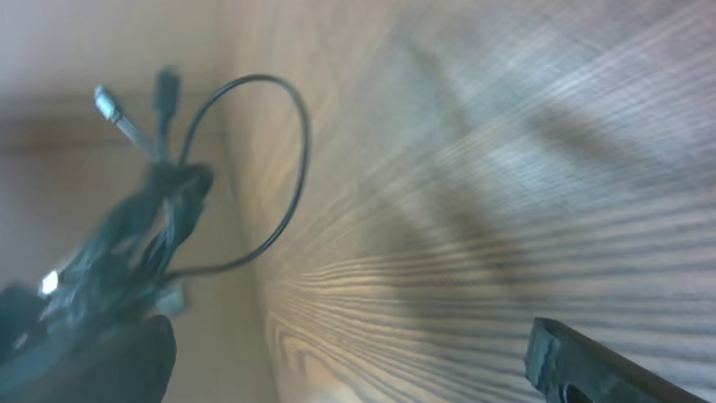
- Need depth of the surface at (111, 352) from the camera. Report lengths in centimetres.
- About 7.1 cm.
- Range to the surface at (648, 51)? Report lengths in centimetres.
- Close to 10.7 cm.
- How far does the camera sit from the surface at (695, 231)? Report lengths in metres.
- Looks like 0.104 m.
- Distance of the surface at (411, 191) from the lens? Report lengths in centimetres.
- It's roughly 22.6 cm from the lens.
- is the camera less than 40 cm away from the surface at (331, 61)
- Yes.
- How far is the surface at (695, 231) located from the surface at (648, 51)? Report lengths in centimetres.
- approx 5.2 cm
